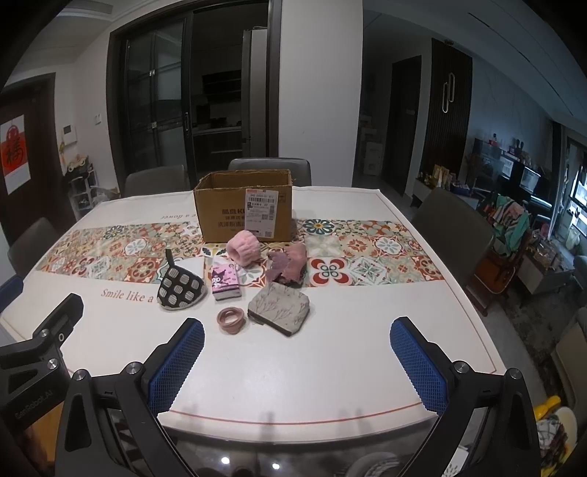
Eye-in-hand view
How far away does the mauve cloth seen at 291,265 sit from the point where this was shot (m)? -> 0.430 m
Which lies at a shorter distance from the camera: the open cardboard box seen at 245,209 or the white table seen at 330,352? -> the white table
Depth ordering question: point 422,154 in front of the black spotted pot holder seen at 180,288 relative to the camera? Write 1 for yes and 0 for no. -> 0
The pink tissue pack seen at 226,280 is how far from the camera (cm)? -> 41.3 cm
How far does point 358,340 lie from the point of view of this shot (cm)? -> 34.5 cm
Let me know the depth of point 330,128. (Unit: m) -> 1.466 m
